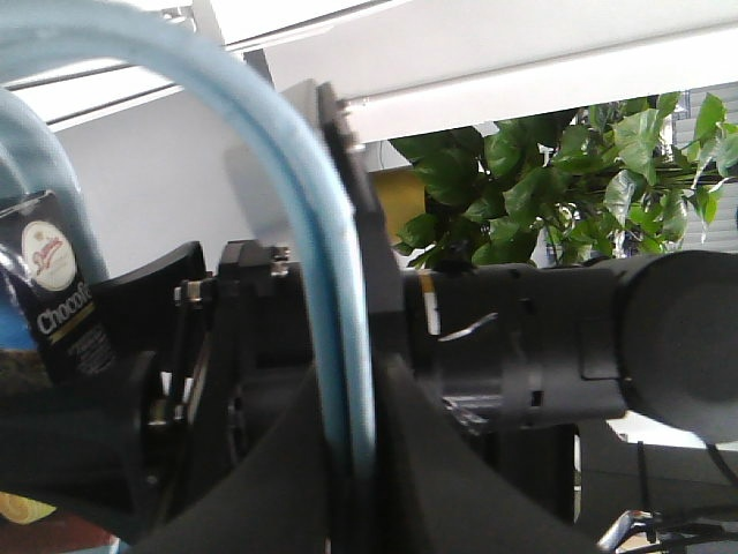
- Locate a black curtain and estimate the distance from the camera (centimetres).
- I can't see the black curtain here.
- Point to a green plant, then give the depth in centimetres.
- (577, 173), 140.3 centimetres
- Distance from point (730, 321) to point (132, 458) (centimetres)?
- about 19.2 centimetres
